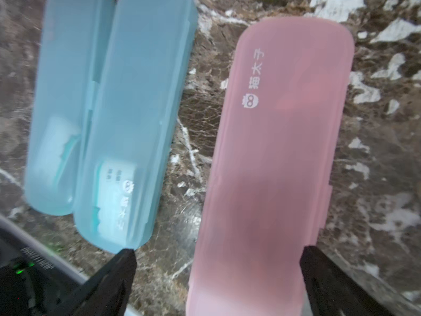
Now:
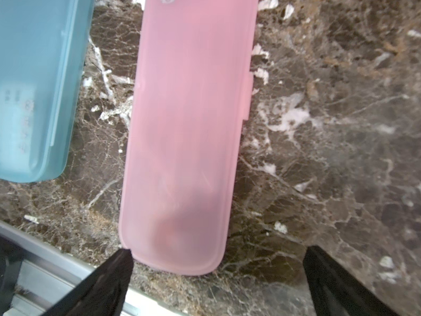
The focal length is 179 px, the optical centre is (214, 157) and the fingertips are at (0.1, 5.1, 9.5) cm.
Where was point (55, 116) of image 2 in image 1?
[150, 196]
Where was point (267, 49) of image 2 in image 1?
[368, 144]
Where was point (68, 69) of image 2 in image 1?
[162, 152]
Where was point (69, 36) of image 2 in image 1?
[166, 124]
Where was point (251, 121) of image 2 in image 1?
[349, 216]
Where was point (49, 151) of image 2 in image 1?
[144, 227]
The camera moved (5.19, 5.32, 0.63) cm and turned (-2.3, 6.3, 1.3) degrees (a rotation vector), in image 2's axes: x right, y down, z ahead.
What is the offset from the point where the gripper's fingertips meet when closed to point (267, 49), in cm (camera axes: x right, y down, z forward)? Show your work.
In image 1: (368, 144)
Lens distortion: small
Corrected for the turn = (368, 144) rotated by (2.3, -6.3, -1.3) degrees = (337, 135)
Disparity in y = 135 - 49 = 86 px
Pixels from centre = 135 - 157 = -22 px
Depth = (focal length * move down - pixels from centre * move ahead) / disparity = (179 * 5.32 - (-22) * 0.63) / 86 = (952.28 - (-13.86)) / 86 = 966.14 / 86 = 11.2 cm
Right of the camera ≈ 3.3 cm
Down from the camera ≈ -6.3 cm
Offset = (right, down, depth) - fingertips = (3.3, -6.3, 11.2) - (0.1, 5.1, 9.5) = (3.2, -11.4, 1.7) cm
Would the fingertips close on that exact spot? no
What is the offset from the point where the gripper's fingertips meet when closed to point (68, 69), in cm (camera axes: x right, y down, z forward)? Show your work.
In image 1: (162, 152)
Lens distortion: small
Corrected for the turn = (162, 152) rotated by (2.3, -6.3, -1.3) degrees = (140, 146)
Disparity in y = 146 - 69 = 77 px
Pixels from centre = 146 - 157 = -11 px
Depth = (focal length * move down - pixels from centre * move ahead) / disparity = (179 * 5.32 - (-11) * 0.63) / 77 = (952.28 - (-6.93)) / 77 = 959.21 / 77 = 12.5 cm
Right of the camera ≈ -10.3 cm
Down from the camera ≈ -5.8 cm
Offset = (right, down, depth) - fingertips = (-10.3, -5.8, 12.5) - (0.1, 5.1, 9.5) = (-10.4, -10.9, 3.0) cm
Would the fingertips close on that exact spot? no
